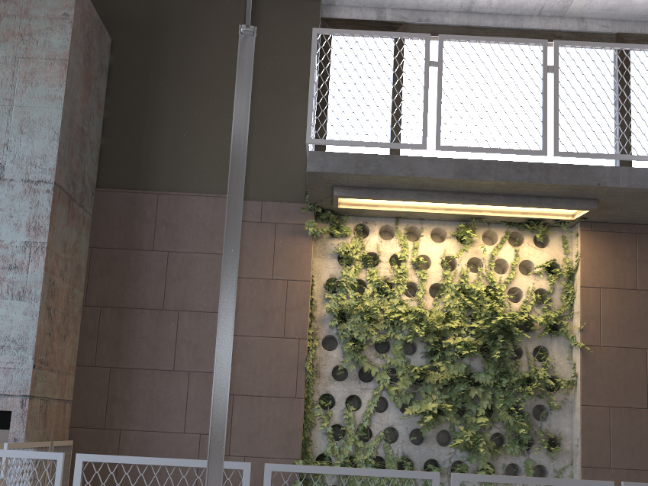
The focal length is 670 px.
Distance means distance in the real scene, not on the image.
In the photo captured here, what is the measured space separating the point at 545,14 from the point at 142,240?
425 centimetres

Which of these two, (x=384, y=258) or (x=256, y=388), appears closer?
(x=256, y=388)

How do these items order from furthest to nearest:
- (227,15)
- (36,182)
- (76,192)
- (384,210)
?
(227,15) > (384,210) > (76,192) > (36,182)

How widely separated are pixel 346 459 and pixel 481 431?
1.17 m

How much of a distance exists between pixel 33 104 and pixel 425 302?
3.48 m

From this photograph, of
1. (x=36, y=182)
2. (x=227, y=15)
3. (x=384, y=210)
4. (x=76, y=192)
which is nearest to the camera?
(x=36, y=182)

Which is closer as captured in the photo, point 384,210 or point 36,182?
point 36,182

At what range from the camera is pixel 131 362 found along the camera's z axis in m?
5.44

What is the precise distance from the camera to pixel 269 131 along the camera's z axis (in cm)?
614

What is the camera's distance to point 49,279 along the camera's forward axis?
4931 mm

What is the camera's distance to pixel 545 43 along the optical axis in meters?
5.37

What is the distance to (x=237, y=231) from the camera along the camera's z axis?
252 centimetres

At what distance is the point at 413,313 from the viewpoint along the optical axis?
223 inches

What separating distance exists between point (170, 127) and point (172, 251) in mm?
1117

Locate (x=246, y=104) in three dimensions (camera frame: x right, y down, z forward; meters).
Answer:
(-0.30, -0.52, 2.65)

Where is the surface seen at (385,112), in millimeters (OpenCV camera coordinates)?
(568, -1181, 6343)

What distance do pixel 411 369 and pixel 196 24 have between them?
361cm

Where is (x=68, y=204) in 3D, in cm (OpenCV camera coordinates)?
(-198, -29, 527)

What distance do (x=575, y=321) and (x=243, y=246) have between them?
116 inches

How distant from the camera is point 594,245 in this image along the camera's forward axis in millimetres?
5779

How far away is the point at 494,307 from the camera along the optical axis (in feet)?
18.8

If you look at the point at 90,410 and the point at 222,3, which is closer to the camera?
the point at 90,410

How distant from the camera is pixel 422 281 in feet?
19.2
